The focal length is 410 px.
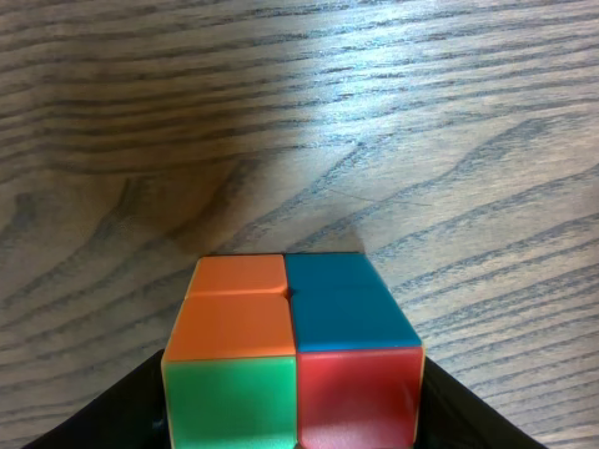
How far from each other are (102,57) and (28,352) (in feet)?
0.307

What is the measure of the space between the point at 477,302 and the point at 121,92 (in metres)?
0.125

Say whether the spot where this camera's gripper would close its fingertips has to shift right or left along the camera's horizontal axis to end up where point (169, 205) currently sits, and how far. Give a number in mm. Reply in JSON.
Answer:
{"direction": "left", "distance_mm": 35}

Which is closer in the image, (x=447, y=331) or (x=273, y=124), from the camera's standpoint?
(x=273, y=124)

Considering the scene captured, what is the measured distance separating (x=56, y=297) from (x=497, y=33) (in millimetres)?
147

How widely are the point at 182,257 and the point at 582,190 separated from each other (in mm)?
124

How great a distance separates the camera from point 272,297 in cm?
9.5

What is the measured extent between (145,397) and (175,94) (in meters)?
0.075

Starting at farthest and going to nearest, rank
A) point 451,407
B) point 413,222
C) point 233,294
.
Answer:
point 413,222, point 233,294, point 451,407

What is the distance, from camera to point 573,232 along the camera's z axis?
0.129 metres

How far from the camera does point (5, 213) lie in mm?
112

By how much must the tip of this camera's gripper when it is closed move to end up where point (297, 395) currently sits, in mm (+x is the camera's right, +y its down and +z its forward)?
(2, -1, -18)

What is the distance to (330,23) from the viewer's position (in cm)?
10.5

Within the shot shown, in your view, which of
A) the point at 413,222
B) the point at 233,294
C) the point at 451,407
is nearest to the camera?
the point at 451,407

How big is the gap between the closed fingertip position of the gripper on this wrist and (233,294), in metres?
0.022

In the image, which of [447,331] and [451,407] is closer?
[451,407]

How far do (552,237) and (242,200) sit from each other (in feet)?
0.322

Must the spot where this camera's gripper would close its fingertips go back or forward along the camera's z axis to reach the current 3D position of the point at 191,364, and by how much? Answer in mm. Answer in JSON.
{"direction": "back", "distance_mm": 22}

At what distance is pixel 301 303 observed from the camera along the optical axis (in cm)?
9.2

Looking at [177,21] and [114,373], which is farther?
[114,373]

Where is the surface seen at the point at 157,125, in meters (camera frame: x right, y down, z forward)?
(-0.038, -0.027, 0.109)

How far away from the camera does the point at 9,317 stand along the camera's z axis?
122 millimetres

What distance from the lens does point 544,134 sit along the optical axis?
0.388ft

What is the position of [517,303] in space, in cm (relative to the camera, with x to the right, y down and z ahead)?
(7.3, 2.7, 13.5)

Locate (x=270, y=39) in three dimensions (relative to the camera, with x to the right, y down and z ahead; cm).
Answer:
(-0.8, -4.8, 10.5)

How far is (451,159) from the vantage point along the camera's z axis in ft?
0.388

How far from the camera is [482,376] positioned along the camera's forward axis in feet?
0.471
